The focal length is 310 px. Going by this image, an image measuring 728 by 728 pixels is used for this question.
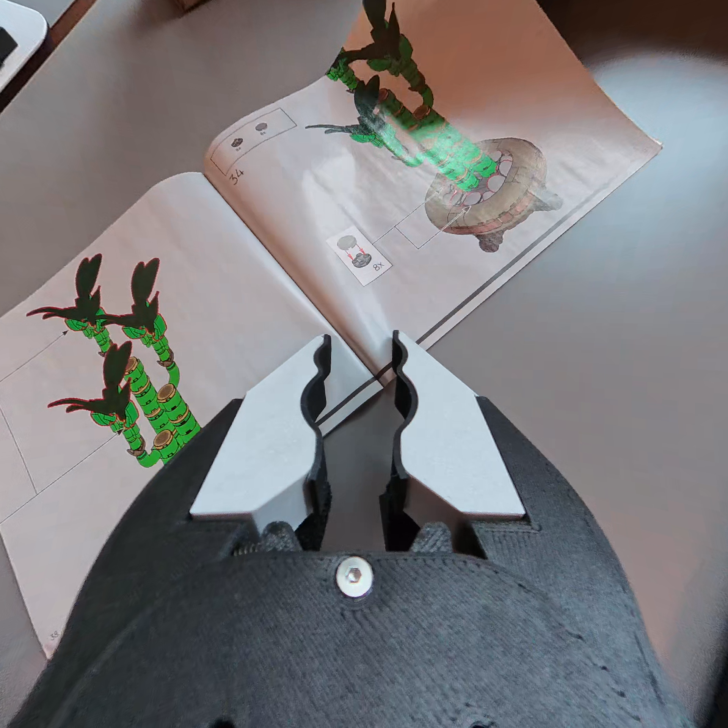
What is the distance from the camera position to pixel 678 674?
115mm

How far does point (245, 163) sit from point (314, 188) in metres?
0.049

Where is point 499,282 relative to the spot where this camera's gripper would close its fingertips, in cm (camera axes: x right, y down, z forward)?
(7.0, -2.7, 0.3)

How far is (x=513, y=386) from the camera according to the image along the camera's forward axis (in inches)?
5.68

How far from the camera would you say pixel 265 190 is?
0.182m

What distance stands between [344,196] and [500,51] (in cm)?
13.2

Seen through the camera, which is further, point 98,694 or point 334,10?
point 334,10

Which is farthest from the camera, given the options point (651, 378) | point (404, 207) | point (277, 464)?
point (404, 207)

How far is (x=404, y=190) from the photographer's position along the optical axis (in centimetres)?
17.3

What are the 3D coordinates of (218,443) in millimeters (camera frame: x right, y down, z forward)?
(-38, 21, 79)

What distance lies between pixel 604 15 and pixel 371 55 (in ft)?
0.460

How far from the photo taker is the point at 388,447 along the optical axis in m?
0.145

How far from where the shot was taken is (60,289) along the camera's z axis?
182 mm

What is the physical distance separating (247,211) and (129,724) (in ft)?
0.655

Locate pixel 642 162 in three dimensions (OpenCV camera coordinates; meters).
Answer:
(0.147, -0.106, 0.161)

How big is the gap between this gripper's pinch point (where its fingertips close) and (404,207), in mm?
79

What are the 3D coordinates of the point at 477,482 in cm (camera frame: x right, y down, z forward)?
(2.6, 2.7, 6.9)

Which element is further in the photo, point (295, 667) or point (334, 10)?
point (334, 10)

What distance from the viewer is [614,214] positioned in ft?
0.514

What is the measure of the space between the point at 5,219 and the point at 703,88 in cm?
42.4

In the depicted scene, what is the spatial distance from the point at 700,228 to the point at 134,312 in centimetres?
29.7

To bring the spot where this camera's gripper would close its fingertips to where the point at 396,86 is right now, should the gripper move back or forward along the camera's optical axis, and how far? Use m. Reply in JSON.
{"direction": "forward", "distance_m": 0.035}

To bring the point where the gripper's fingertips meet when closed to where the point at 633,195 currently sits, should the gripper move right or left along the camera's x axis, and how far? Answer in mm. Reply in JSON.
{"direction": "right", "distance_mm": 140}

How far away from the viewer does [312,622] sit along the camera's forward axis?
45 mm

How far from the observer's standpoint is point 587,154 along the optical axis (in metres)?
0.166

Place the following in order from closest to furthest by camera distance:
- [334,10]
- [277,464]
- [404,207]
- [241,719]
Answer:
[241,719] → [277,464] → [404,207] → [334,10]

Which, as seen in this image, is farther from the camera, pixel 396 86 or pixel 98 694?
pixel 396 86
